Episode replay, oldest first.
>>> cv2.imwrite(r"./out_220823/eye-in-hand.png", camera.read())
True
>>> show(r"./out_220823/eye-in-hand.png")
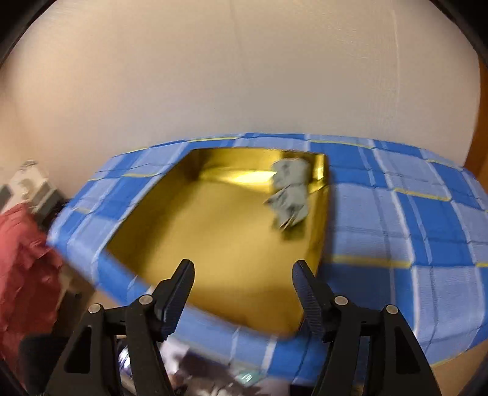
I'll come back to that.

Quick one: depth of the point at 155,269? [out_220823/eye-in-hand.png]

26.3 centimeters

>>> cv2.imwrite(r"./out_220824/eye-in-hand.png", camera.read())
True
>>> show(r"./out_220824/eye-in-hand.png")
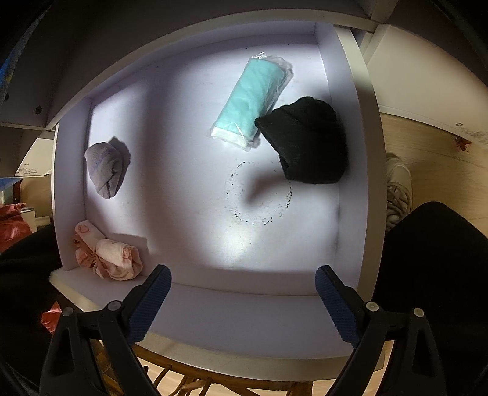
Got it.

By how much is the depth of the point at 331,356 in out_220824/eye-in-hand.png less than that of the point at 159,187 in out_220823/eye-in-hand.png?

21.7 centimeters

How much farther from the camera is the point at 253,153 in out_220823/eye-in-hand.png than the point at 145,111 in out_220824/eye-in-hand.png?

10.2 centimeters

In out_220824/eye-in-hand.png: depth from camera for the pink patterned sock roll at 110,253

24.4 centimeters

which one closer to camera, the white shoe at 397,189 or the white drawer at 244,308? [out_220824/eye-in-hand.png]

The white drawer

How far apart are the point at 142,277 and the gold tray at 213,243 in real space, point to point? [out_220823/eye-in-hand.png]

13.1 centimeters

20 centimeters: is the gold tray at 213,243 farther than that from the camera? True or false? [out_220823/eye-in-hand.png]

True

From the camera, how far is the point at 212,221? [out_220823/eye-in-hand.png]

31.4 centimeters

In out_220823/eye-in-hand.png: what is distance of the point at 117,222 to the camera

36.8 centimeters

